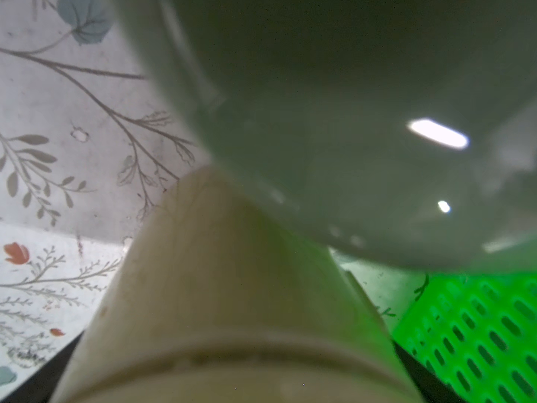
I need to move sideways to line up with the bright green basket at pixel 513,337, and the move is 95 millimetres to the right.
